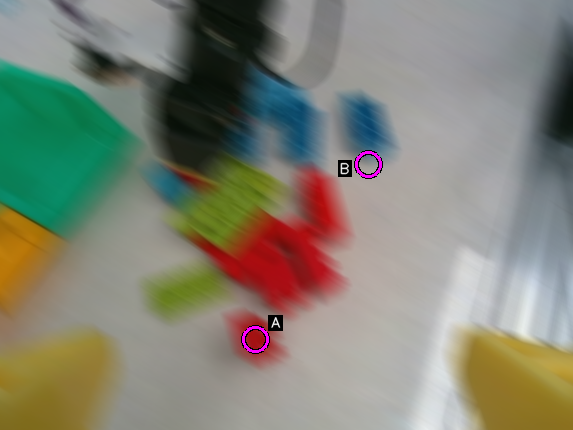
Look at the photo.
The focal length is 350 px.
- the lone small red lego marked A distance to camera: 257mm
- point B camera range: 365mm
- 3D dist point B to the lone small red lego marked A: 210mm
